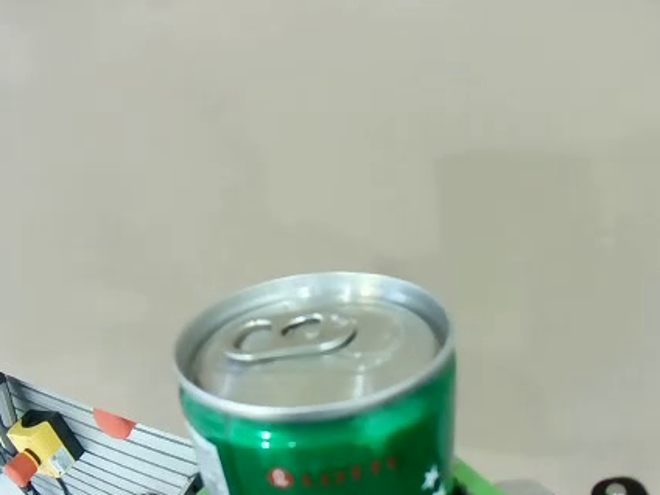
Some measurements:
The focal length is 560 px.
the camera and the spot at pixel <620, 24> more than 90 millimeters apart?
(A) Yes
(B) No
(A) Yes
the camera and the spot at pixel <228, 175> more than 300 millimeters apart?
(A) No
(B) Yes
(A) No
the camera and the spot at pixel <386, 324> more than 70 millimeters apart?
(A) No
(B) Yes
(B) Yes
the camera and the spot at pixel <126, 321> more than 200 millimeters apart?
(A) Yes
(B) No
(A) Yes
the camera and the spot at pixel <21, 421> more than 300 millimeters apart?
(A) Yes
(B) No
(A) Yes
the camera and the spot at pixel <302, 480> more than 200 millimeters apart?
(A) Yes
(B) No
(B) No
